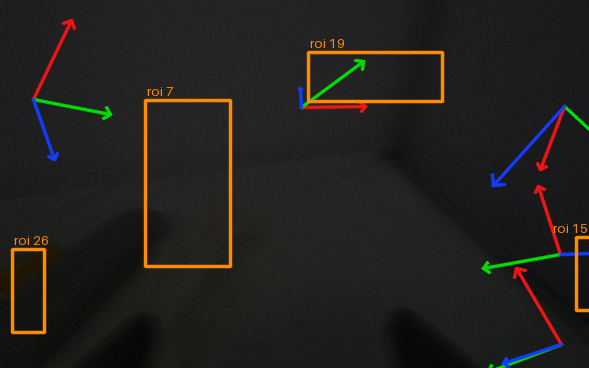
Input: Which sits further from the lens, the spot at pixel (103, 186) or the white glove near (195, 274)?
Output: the spot at pixel (103, 186)
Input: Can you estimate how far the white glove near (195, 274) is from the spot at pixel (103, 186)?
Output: 0.263 m
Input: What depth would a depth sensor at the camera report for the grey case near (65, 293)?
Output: 0.177 m
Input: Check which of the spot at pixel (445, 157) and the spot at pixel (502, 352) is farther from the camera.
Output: the spot at pixel (445, 157)
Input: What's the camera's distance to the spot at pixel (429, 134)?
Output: 0.417 m
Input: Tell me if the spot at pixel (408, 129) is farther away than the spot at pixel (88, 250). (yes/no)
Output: yes
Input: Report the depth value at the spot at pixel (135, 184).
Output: 0.363 m
